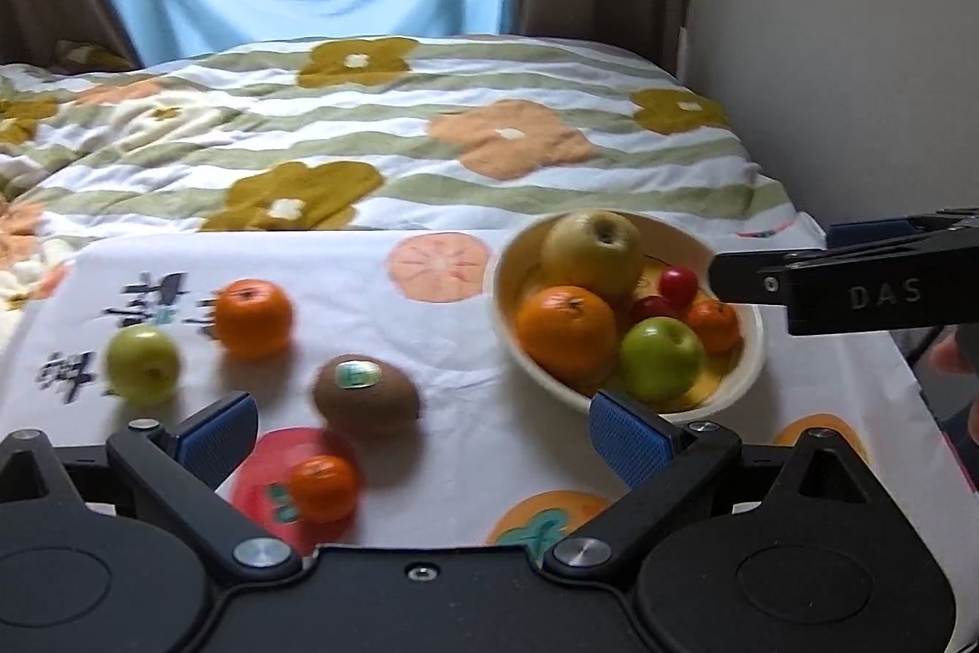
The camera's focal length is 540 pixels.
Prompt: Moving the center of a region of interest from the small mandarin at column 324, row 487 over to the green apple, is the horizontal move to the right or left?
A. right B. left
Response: B.

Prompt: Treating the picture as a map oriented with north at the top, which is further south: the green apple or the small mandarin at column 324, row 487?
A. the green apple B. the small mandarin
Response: B.

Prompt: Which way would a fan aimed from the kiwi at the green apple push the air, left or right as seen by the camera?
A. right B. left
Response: B.

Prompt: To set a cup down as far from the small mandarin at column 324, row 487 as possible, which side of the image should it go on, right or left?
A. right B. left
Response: A.

